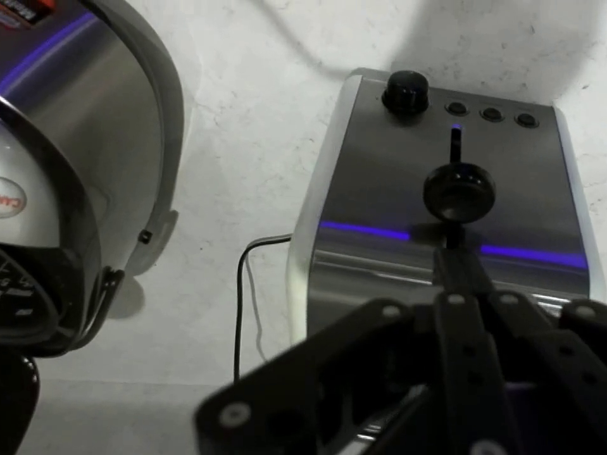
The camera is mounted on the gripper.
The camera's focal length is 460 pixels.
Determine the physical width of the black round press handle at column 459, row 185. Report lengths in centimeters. About 3.1 centimetres
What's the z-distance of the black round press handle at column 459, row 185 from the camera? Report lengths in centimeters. About 20.2 centimetres
